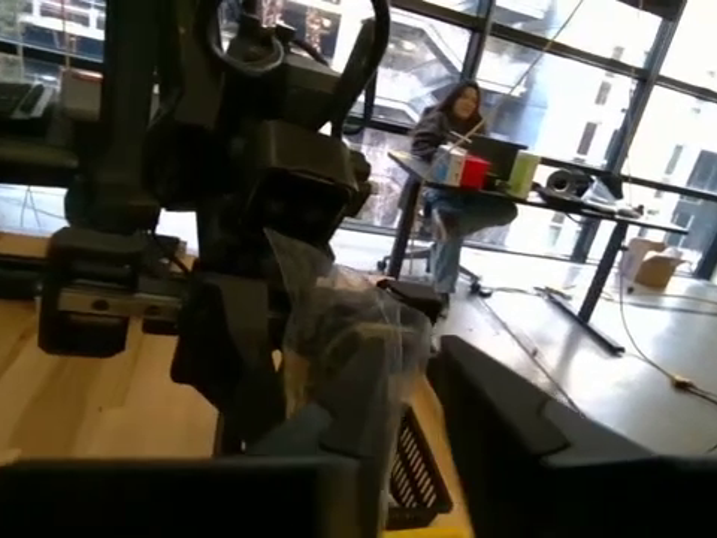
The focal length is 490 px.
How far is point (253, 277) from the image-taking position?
225mm

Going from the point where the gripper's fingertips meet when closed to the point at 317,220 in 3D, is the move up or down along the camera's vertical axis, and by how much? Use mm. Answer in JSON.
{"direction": "up", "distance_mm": 41}

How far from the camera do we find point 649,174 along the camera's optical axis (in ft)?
13.532

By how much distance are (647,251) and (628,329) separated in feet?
4.176

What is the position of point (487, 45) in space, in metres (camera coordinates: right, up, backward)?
(0.933, 1.610, -3.441)

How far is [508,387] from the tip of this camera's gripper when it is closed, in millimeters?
34

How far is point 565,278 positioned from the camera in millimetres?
3750

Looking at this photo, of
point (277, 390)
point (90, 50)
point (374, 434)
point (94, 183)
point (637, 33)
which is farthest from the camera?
point (637, 33)

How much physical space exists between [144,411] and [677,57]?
466.5 cm

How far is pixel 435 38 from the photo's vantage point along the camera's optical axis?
11.057 feet

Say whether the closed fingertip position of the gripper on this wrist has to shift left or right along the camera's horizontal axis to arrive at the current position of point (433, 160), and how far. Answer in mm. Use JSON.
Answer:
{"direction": "right", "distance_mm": 357}

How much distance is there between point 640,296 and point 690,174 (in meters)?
1.313

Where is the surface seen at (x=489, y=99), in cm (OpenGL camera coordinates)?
(98.0, 126.9, -358.0)

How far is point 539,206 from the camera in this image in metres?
2.385

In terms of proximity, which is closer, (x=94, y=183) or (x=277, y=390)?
(x=277, y=390)

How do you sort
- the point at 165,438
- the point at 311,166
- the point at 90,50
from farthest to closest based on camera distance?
1. the point at 90,50
2. the point at 165,438
3. the point at 311,166

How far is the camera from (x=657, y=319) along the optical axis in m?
3.464

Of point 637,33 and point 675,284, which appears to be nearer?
point 637,33

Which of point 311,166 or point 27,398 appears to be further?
point 27,398

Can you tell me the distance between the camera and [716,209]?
4415 millimetres

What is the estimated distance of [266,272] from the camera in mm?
228

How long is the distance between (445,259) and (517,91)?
1.634 m

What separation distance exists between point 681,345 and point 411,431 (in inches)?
134.27

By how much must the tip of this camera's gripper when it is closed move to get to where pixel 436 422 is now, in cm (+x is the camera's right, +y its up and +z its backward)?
(6.5, -13.5, -37.3)

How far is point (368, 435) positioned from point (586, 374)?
9.041ft

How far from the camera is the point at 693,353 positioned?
3005 millimetres

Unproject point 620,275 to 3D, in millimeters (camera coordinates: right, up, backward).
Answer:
(2273, -59, -4103)
